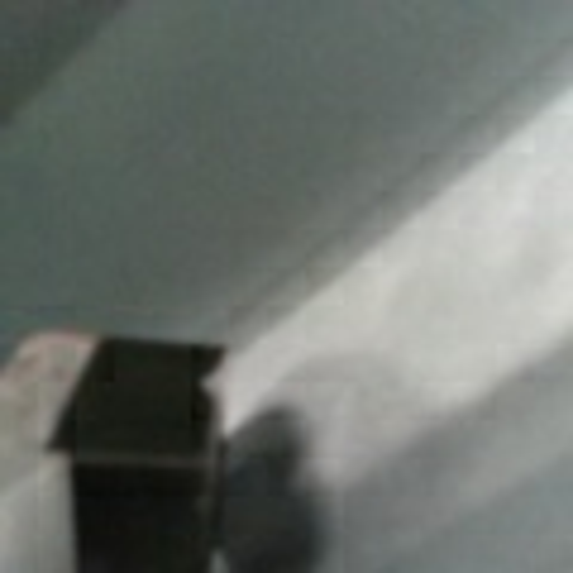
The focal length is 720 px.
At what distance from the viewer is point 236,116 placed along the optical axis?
10.9 cm

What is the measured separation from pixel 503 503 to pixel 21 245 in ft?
0.315

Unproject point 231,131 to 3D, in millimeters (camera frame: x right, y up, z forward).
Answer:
(-12, 27, 109)

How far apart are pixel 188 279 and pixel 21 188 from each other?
0.035 metres

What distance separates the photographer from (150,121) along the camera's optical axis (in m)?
0.114

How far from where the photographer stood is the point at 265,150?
106 mm

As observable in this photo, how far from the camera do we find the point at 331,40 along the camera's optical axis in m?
0.105

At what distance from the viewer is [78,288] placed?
11.7 cm

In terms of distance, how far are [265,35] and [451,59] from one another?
0.095 feet

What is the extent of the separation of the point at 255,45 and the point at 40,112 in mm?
47

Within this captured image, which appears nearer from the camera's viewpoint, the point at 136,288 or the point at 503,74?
the point at 503,74

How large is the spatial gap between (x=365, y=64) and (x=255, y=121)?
18 mm

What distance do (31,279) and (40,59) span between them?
1.99 inches

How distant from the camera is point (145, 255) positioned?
0.375ft

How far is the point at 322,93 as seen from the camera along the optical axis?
0.102 m

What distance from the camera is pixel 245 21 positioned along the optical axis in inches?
4.38

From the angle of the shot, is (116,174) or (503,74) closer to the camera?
(503,74)

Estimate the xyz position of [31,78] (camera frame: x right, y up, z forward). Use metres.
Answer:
(-0.054, 0.044, 0.142)

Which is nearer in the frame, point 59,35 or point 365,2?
point 365,2

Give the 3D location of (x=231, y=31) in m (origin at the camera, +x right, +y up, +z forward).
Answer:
(-0.012, 0.043, 0.112)

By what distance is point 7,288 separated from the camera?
11.8 centimetres
